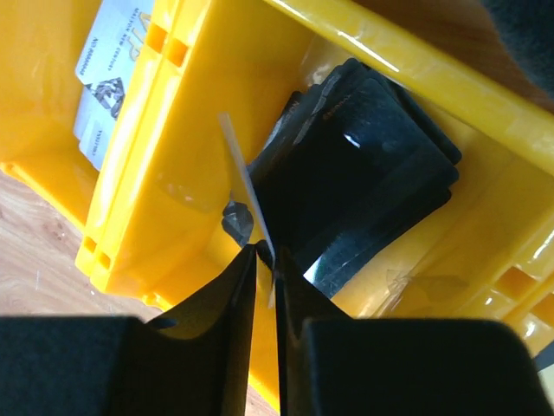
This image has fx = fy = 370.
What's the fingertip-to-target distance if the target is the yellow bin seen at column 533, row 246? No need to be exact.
roughly 0.09 m

